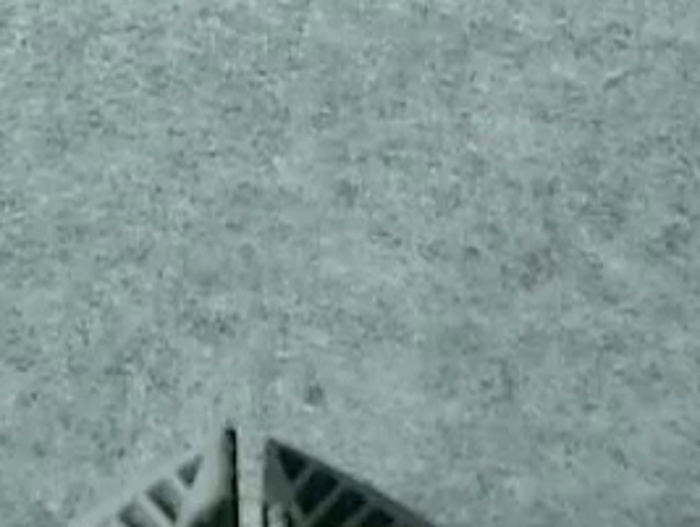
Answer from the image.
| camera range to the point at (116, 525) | 0.11 m. |
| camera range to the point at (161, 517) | 0.11 m. |
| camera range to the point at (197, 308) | 0.23 m. |
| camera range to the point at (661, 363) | 0.24 m. |
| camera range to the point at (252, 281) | 0.24 m. |
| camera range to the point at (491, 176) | 0.26 m. |
